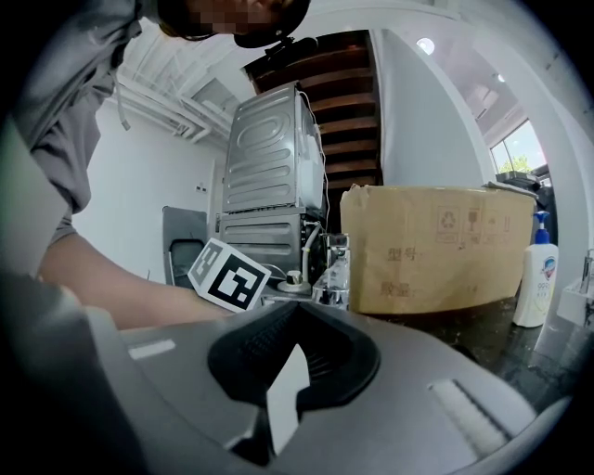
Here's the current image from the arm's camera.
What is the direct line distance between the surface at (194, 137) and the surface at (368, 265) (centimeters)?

266.7 centimeters

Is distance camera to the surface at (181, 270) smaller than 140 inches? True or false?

true

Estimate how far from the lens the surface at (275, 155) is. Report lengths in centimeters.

63.4 centimeters

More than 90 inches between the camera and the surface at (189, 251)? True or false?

false

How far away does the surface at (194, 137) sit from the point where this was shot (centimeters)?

158.7 centimeters

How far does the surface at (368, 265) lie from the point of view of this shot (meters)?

0.257 meters

